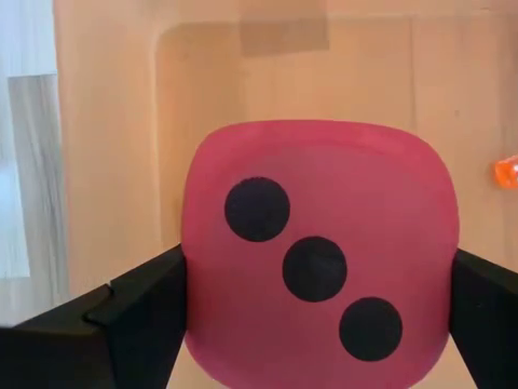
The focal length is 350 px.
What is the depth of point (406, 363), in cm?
9.3
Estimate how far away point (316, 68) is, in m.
0.186
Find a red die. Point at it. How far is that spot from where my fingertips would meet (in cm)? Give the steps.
Where the fingertips would meet: pixel (316, 256), depth ≈ 10.9 cm
Red die: pixel (319, 249), depth ≈ 9.0 cm
Forward = object depth - fingertip depth = 9.0 - 10.9 = -1.9 cm
Right of the fingertips ≈ -0.1 cm
Down from the fingertips ≈ -0.5 cm
Total distance = √(forward² + right² + down²) = √((-1.9)² + (-0.1)² + (-0.5)²) = 2.0 cm
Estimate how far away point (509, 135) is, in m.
0.183
